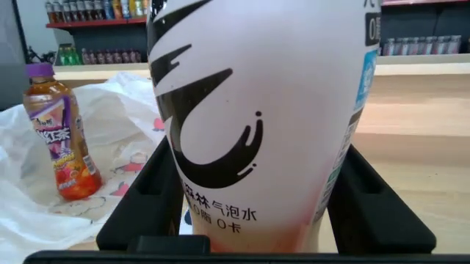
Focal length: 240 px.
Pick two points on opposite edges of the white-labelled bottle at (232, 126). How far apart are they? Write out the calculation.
Physical size ≈ 5.6 cm
Edge pixels: (165, 126), (355, 126)
Size in pixels = 355 − 165 = 190 px
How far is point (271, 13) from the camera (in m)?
0.051
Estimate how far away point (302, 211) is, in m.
0.077
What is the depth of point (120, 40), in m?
1.913
